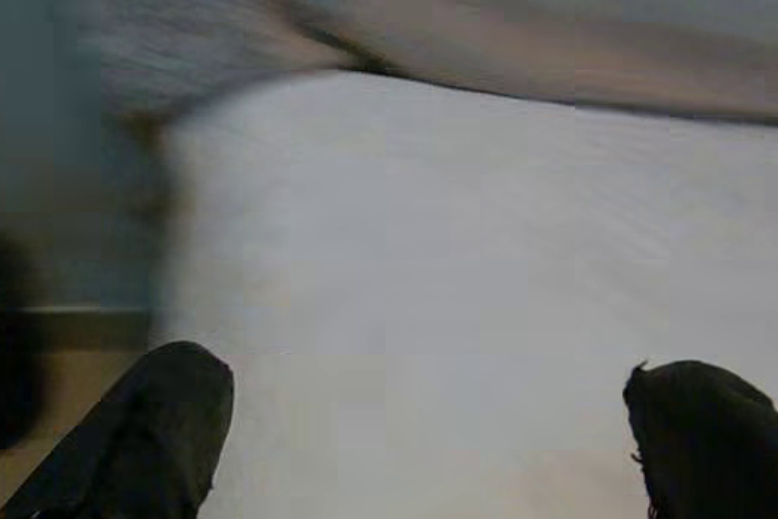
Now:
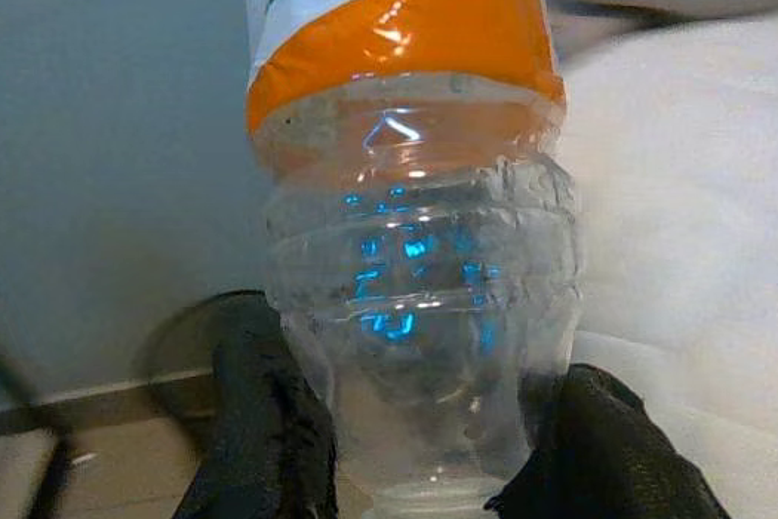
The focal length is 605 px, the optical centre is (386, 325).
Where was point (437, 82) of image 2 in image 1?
out of view
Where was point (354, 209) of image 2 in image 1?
out of view
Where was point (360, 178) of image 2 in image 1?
out of view
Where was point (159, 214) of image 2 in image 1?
out of view
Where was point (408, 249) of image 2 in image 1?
out of view
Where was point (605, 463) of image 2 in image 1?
on the gripper
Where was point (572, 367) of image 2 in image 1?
on the gripper
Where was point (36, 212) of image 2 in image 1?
out of view
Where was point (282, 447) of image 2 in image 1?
on the gripper
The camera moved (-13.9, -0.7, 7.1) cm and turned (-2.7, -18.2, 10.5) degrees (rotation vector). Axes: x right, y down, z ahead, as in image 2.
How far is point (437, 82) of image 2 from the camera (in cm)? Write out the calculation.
Match in image 1: out of view, so can't triangulate
Estimated depth ≈ 6.8 cm
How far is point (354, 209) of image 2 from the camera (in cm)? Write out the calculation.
Match in image 1: out of view, so can't triangulate
Estimated depth ≈ 7.3 cm
